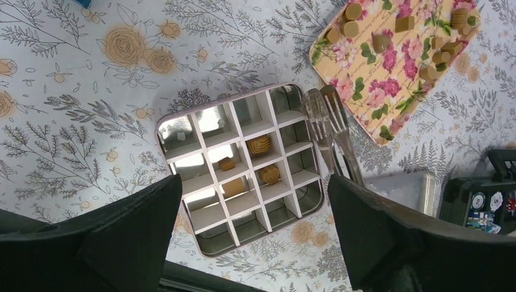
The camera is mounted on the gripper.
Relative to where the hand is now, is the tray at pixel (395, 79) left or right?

Right

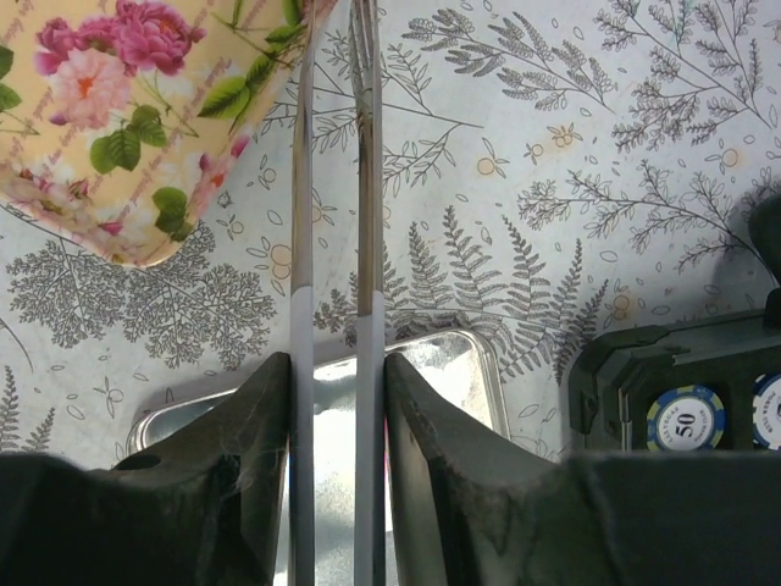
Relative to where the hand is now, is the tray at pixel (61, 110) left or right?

Left

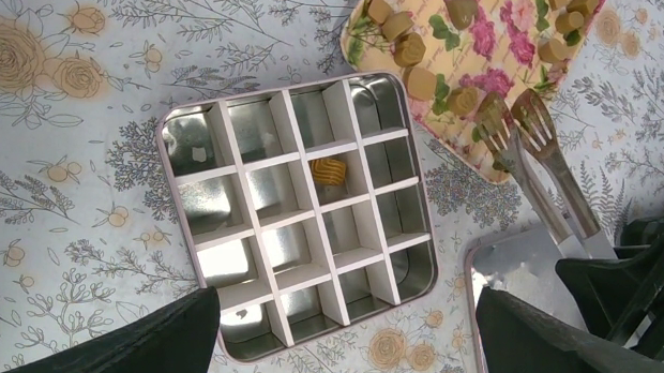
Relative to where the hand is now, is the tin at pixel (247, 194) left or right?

Left

